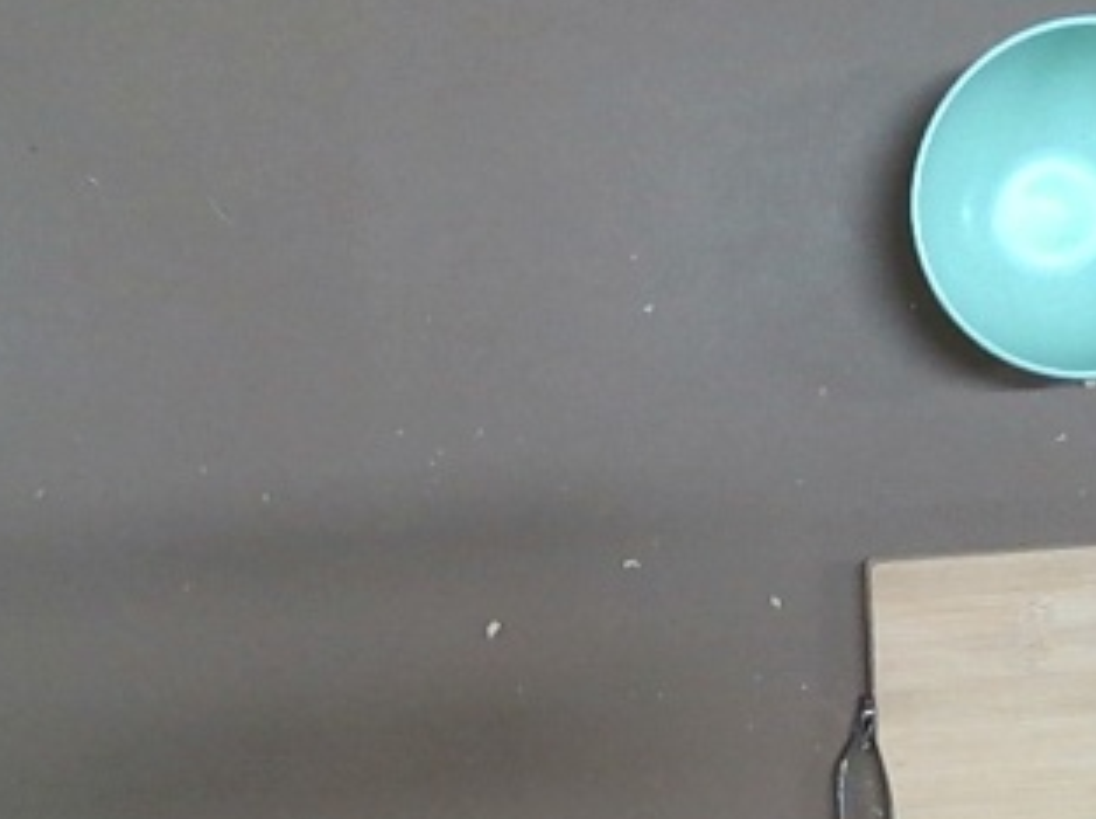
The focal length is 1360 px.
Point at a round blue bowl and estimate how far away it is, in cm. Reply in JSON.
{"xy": [1094, 176], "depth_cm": 54.5}
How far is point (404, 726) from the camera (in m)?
0.596
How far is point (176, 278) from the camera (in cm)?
56.9
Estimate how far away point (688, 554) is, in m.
0.583
